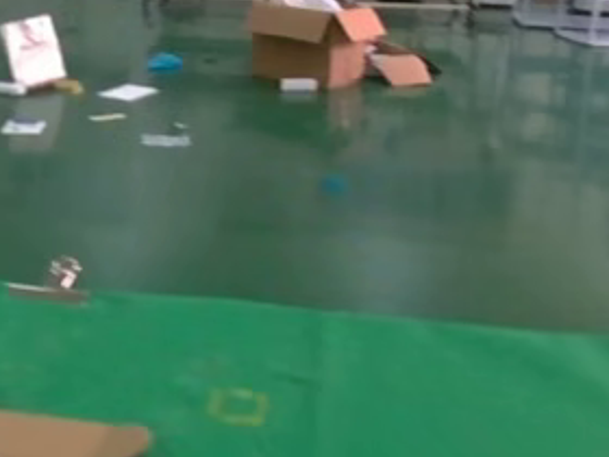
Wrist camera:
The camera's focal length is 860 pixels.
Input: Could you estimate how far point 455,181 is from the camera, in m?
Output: 3.40 m
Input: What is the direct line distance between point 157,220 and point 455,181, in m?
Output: 1.22 m
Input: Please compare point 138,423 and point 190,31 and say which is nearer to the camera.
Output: point 138,423
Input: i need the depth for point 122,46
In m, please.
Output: 5.01 m
